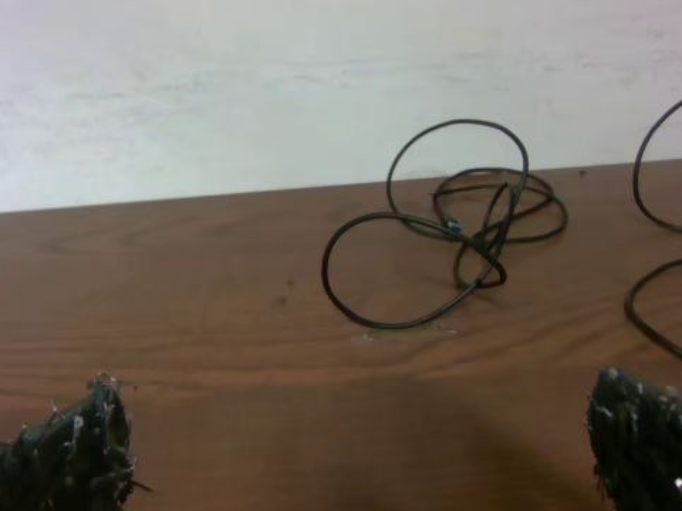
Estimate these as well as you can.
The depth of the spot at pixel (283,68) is 21 in.
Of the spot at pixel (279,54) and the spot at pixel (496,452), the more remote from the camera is the spot at pixel (279,54).
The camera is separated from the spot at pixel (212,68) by 21 in.
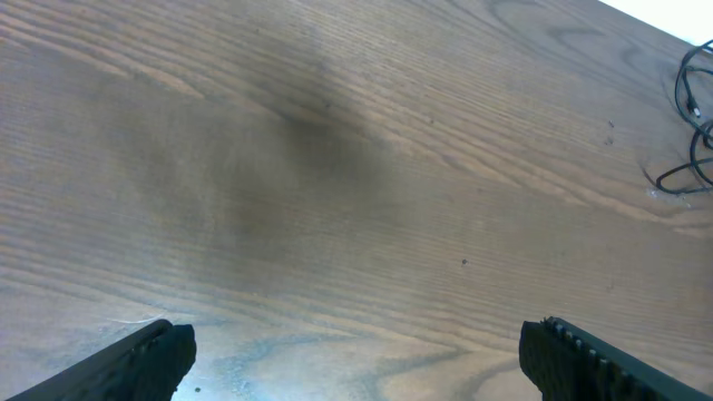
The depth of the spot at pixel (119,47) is 12 in.
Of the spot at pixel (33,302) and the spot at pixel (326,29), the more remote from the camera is the spot at pixel (326,29).
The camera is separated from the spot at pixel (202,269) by 11 in.
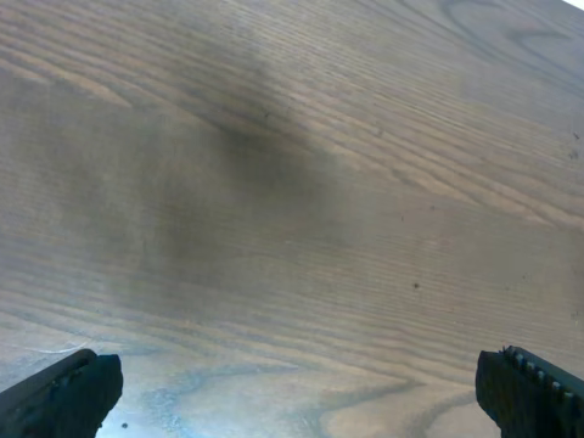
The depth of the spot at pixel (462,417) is 13 in.
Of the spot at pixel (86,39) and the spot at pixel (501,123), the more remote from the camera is the spot at pixel (501,123).
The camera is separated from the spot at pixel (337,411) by 12 in.
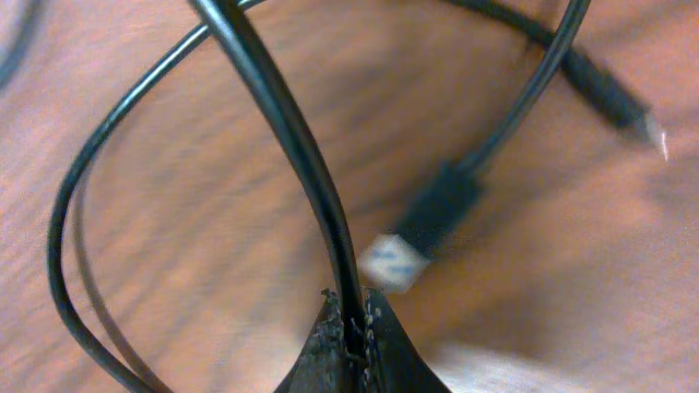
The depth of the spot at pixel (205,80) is 5 in.
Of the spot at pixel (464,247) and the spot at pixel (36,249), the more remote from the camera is the spot at pixel (36,249).
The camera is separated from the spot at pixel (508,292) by 4 in.
